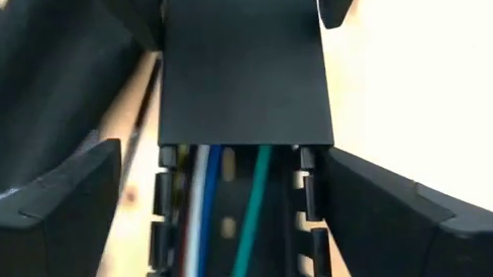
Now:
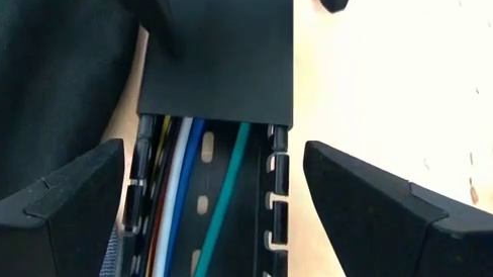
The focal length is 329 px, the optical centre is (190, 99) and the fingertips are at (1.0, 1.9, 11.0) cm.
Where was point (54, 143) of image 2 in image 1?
[53, 123]
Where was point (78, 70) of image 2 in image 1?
[85, 55]
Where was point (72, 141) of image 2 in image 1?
[70, 123]
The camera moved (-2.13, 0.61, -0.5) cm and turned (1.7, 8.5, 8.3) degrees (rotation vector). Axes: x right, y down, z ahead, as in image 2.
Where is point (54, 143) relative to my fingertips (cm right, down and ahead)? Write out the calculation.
In image 1: (53, 123)
Lens distortion: small
Corrected for the turn = (53, 123) rotated by (-1.7, -8.5, -8.3) degrees = (-3, 160)
Disparity in x = -3 - 54 = -57 px
Pixels from centre = -3 - 190 = -193 px
Depth = (focal length · move right - pixels from centre · move ahead) / disparity = (329 · (-2.13) - (-193) · (-0.5)) / (-57) = (-700.77 - 96.5) / (-57) = -797.27 / (-57) = 14.0 cm
Right of the camera = (x - centre x) · depth / focal length = (54 - 190) · 14.0 / 329 = -5.8 cm
Down from the camera = (y - centre y) · depth / focal length = (143 - 99) · 14.0 / 329 = 1.9 cm
From the fingertips = (right, down, depth) - fingertips = (-5.8, 1.9, 14.0) - (1.0, 1.9, 11.0) = (-6.8, 0.0, 3.0) cm
Would closing now pinch that exact spot? no
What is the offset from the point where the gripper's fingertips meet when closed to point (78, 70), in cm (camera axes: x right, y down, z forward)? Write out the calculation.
In image 1: (85, 55)
Lens distortion: small
Corrected for the turn = (85, 55) rotated by (-1.7, -8.5, -8.3) degrees = (24, 83)
Disparity in x = 24 - 78 = -54 px
Pixels from centre = 24 - 190 = -166 px
Depth = (focal length · move right - pixels from centre · move ahead) / disparity = (329 · (-2.13) - (-166) · (-0.5)) / (-54) = (-700.77 - 83) / (-54) = -783.77 / (-54) = 14.5 cm
Right of the camera = (x - centre x) · depth / focal length = (78 - 190) · 14.5 / 329 = -4.9 cm
Down from the camera = (y - centre y) · depth / focal length = (70 - 99) · 14.5 / 329 = -1.3 cm
From the fingertips = (right, down, depth) - fingertips = (-4.9, -1.3, 14.5) - (1.0, 1.9, 11.0) = (-5.9, -3.2, 3.5) cm
Would closing now pinch that exact spot? no
